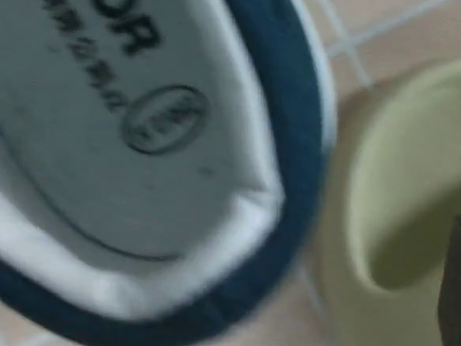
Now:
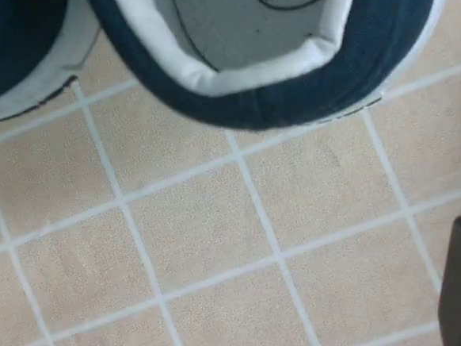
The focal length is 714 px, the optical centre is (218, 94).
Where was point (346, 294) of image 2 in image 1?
out of view
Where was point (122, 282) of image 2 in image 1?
out of view
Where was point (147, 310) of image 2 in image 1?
out of view
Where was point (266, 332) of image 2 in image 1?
out of view
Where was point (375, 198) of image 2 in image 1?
out of view
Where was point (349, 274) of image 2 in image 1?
out of view
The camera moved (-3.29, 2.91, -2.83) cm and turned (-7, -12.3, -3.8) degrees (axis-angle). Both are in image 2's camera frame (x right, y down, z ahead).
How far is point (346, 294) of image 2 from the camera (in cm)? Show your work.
Same point in image 1: out of view, so can't triangulate
Depth ≈ 25.2 cm
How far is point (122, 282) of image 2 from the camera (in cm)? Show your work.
Same point in image 1: out of view, so can't triangulate
Depth ≈ 26.8 cm
